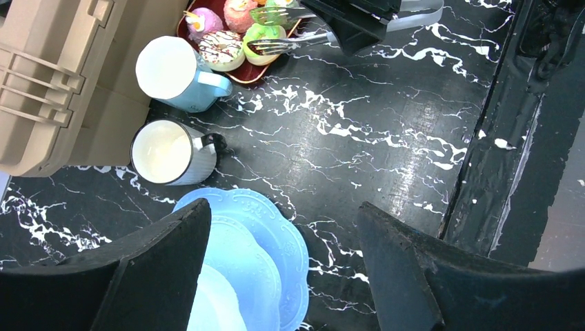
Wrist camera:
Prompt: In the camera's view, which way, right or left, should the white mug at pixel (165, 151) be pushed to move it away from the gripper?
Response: left

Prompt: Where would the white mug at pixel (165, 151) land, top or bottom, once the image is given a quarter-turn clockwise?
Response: top

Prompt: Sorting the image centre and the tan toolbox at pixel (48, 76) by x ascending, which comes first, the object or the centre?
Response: the object

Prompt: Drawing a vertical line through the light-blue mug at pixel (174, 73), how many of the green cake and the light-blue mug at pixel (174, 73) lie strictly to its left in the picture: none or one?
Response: none

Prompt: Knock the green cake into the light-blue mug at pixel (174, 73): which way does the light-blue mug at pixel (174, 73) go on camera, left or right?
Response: left

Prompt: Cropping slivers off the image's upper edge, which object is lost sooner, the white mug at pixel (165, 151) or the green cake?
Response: the green cake

